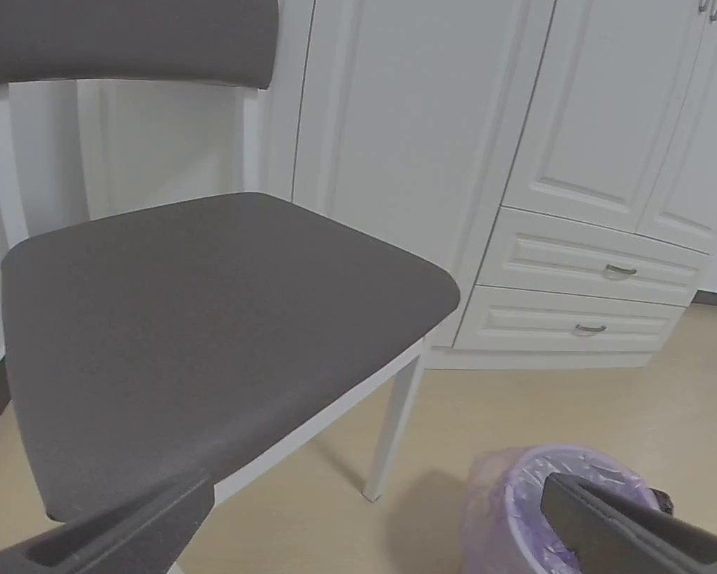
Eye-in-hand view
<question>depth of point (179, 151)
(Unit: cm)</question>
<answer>57.6 centimetres</answer>
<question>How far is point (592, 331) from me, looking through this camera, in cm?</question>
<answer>89.6 centimetres</answer>
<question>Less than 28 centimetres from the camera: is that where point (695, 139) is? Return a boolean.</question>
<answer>False</answer>
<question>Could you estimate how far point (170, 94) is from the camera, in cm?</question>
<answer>52.7 centimetres</answer>
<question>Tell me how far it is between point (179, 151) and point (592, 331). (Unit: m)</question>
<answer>1.070 metres</answer>
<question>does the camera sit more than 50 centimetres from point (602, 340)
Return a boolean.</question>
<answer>True</answer>
